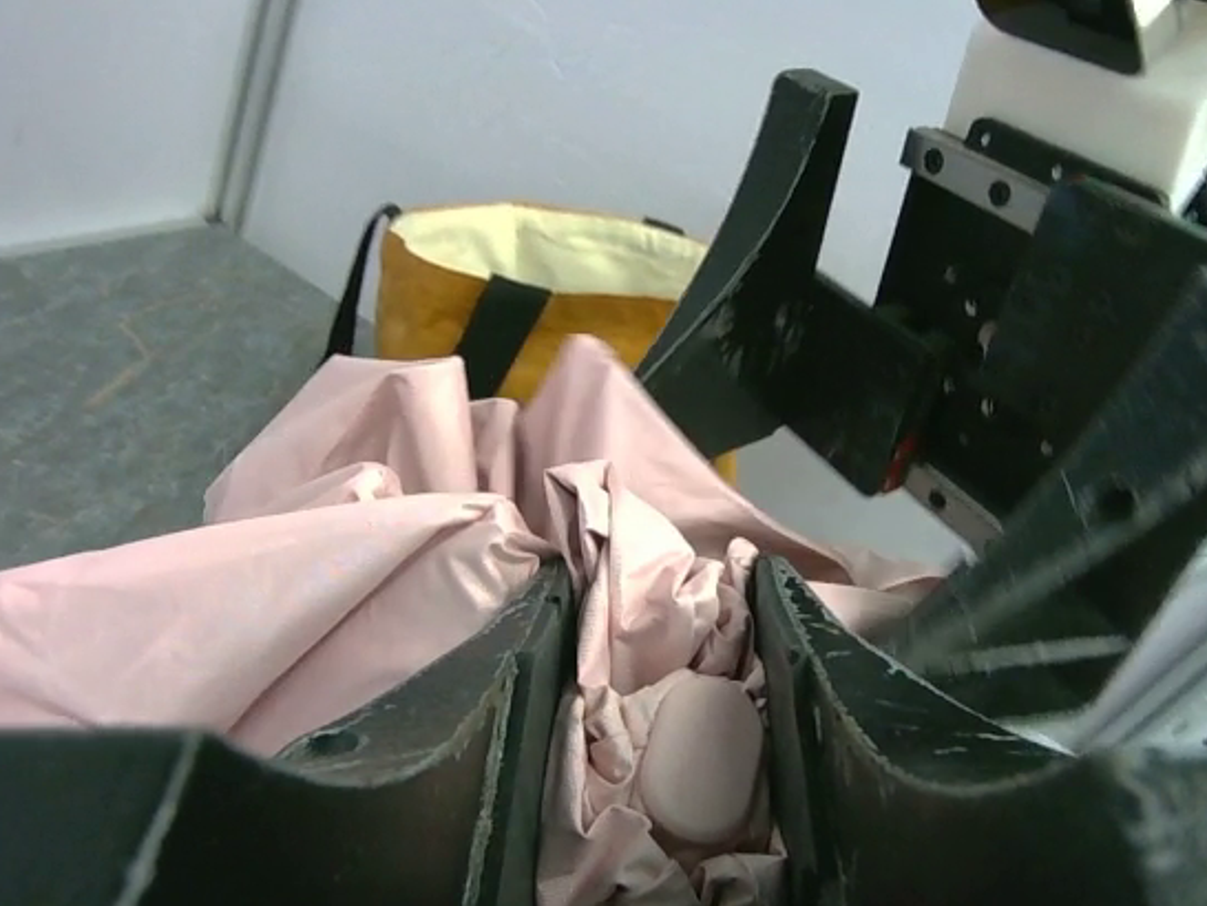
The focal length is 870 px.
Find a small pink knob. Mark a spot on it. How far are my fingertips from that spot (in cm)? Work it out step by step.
Where the fingertips would meet: at (666, 585), depth ≈ 14.9 cm
Small pink knob: at (708, 763), depth ≈ 11.8 cm
Forward = object depth - fingertip depth = 11.8 - 14.9 = -3.1 cm
Right of the fingertips ≈ 0.6 cm
Down from the fingertips ≈ 2.0 cm
Total distance = √(forward² + right² + down²) = √((-3.1)² + 0.6² + 2.0²) = 3.7 cm
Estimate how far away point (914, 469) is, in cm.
23.6
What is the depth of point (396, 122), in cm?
80.7
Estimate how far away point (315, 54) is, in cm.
80.4
